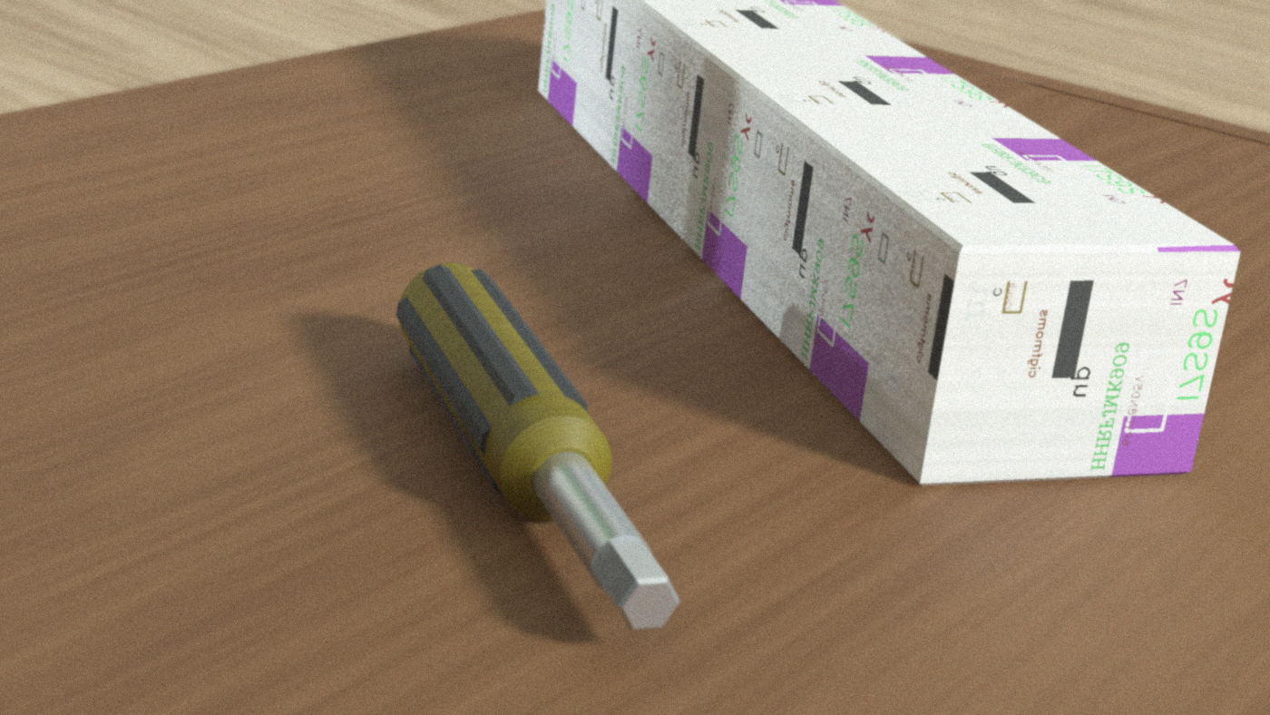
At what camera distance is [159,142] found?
0.408 metres

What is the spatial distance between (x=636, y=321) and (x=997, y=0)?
1467 mm

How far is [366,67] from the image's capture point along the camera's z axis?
0.476 meters

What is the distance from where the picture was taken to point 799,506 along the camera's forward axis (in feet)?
0.938

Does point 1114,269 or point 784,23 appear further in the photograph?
point 784,23

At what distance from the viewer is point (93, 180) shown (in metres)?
0.382

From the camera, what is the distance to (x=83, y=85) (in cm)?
122.9

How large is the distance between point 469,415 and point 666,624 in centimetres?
4.4

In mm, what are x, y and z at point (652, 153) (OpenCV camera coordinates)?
(3, -38, 398)

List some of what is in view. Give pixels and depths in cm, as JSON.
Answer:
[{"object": "box", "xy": [907, 234], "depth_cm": 29.7}]

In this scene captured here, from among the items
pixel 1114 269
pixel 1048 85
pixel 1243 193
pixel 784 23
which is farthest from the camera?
pixel 1048 85

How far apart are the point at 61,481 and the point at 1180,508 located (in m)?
0.153

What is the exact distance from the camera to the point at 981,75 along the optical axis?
0.532 m

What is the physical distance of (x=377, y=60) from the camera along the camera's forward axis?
48.3 cm

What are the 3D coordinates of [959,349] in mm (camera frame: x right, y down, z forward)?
(44, -1, 289)

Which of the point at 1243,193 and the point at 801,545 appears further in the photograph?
the point at 1243,193

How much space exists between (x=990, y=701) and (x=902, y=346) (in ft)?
0.230

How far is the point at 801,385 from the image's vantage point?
327mm
